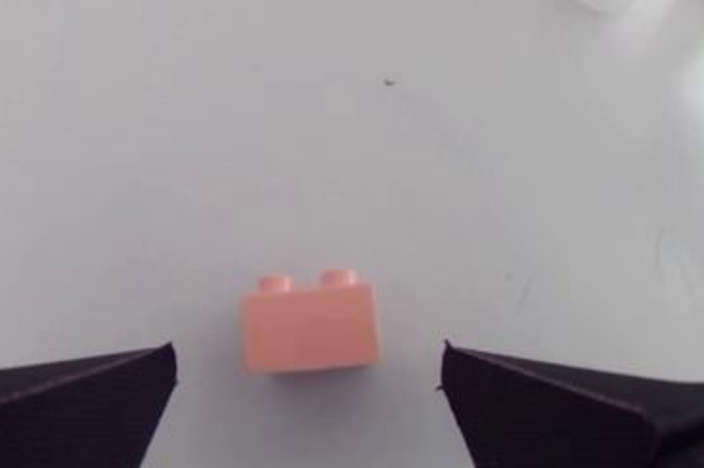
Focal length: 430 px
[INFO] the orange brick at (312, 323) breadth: 1.9 cm.
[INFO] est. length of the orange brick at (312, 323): 3.1 cm.
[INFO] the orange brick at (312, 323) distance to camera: 9.9 cm.
